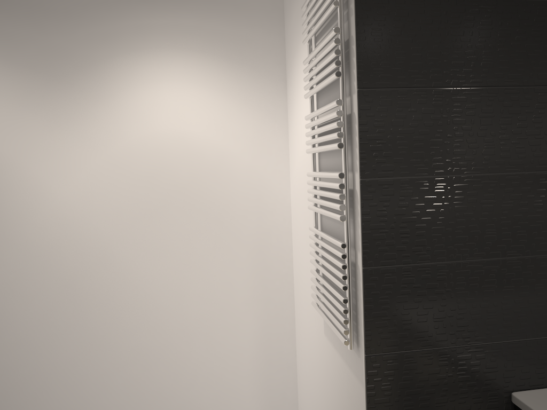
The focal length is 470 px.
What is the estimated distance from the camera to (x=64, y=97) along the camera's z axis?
2460mm

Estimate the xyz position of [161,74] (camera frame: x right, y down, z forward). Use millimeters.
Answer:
(-597, -614, 2527)

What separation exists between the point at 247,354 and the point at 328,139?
1.55 metres

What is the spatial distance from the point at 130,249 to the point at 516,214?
1.86 metres

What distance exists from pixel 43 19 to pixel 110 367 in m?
1.86

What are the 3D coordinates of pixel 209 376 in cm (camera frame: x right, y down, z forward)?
(-36, 104, 263)

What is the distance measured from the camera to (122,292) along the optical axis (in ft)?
8.35

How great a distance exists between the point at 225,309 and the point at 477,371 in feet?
4.67

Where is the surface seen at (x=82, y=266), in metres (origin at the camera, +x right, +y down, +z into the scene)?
(-1.01, 0.41, 2.51)

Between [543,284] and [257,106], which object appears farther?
[257,106]

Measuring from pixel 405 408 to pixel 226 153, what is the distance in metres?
1.56

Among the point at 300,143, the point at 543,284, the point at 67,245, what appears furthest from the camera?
the point at 67,245

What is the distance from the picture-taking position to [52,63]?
244 centimetres

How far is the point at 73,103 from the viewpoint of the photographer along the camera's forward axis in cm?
247

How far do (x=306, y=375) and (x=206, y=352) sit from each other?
57cm

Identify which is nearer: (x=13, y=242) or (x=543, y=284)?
(x=543, y=284)

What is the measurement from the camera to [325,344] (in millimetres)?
2015

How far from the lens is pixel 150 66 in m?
2.52

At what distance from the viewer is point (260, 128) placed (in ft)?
8.58

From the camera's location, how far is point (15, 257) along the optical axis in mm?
2456

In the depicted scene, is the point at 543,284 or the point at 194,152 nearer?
the point at 543,284

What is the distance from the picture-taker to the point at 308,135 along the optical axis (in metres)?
1.93

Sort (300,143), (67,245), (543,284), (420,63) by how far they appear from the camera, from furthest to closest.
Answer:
1. (67,245)
2. (300,143)
3. (543,284)
4. (420,63)
